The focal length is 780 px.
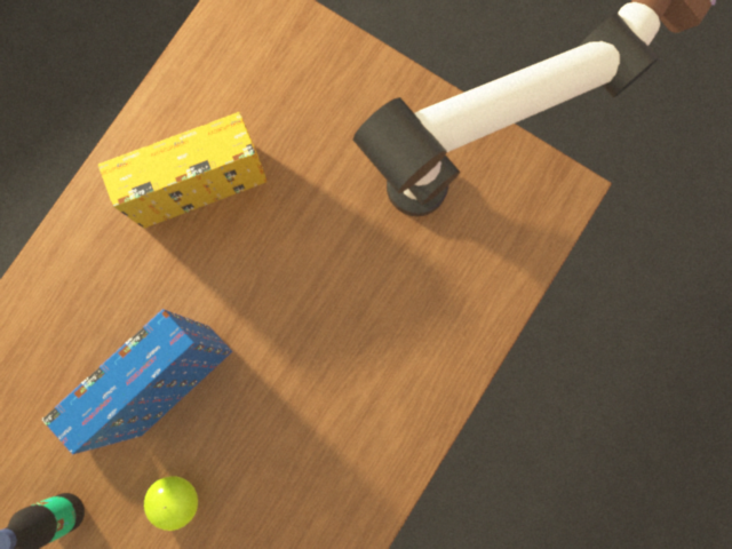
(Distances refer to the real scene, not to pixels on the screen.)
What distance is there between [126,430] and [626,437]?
1.46 meters

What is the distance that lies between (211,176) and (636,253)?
1.41 metres

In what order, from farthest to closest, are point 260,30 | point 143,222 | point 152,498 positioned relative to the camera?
point 260,30 > point 143,222 > point 152,498

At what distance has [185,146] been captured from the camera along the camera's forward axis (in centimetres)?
112.6

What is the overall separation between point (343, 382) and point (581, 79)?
58.0cm

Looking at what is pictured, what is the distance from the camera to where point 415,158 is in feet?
2.89

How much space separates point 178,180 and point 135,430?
0.37 meters

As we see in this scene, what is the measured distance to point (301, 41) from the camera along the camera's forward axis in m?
1.32

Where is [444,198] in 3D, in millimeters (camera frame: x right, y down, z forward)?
(126, -123, 1258)

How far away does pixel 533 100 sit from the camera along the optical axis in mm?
975

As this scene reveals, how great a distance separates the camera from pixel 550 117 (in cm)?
220.8

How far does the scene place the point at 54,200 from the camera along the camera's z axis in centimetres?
215.2

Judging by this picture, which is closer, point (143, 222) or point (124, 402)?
point (124, 402)

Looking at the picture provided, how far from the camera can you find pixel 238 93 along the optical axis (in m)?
1.31

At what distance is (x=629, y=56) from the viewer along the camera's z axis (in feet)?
3.39

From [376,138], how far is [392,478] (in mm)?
585

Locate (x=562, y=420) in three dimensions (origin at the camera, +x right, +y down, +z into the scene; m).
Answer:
(0.527, 0.391, 2.096)

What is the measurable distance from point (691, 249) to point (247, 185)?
1.42m

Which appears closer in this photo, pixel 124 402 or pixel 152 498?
pixel 124 402

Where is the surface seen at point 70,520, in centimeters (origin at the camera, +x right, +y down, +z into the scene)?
(-43.6, 36.4, 115.2)

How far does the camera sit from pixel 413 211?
1.25 meters

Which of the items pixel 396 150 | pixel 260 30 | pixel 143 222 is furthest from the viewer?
pixel 260 30
